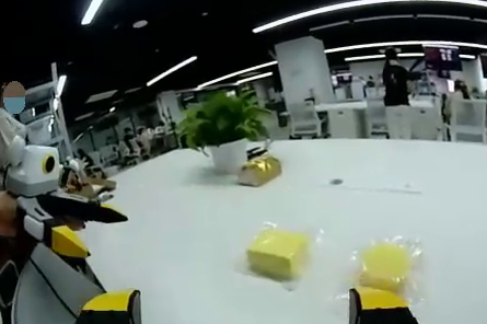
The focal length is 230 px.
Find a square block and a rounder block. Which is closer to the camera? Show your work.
Square block: pixel (277, 253), depth ≈ 34.5 cm
Rounder block: pixel (385, 263), depth ≈ 26.4 cm
Compare the depths: 26.4 < 34.5
Closer to the camera: rounder block
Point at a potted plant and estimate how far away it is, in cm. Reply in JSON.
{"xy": [221, 124], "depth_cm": 78.8}
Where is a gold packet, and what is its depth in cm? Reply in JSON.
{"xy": [259, 168], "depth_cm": 74.5}
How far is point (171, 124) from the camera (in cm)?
516.8
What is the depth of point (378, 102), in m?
2.584
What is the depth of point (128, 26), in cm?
267.8
